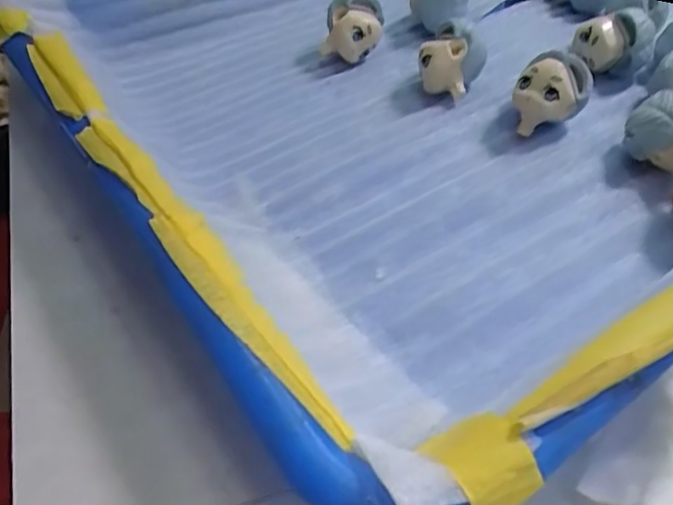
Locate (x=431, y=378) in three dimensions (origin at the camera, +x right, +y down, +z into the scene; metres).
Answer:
(0.024, 0.032, 0.154)

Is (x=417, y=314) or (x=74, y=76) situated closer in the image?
(x=417, y=314)

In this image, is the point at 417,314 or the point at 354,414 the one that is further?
the point at 417,314

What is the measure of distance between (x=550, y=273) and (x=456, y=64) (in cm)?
8.9

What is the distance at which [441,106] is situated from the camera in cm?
22.3

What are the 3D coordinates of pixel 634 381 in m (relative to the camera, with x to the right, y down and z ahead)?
(0.060, 0.026, 0.122)

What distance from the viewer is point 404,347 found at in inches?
6.28

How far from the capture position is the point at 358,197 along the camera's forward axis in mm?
196

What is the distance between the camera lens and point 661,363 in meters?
0.125

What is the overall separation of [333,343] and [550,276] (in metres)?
0.066

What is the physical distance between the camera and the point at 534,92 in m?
0.204

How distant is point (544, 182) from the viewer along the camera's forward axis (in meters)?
0.199

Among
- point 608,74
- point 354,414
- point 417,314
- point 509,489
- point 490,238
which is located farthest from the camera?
point 608,74

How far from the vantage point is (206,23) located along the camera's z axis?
262mm

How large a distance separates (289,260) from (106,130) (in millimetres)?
65

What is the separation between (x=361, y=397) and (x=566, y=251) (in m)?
0.080

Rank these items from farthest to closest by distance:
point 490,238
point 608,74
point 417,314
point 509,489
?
point 608,74, point 490,238, point 417,314, point 509,489

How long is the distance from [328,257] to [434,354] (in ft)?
0.141

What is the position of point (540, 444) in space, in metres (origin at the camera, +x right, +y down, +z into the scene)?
(0.038, 0.036, 0.113)

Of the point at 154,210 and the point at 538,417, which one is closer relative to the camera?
the point at 538,417

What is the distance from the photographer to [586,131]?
216 millimetres

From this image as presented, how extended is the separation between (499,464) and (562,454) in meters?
0.014

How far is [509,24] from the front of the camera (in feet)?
0.892
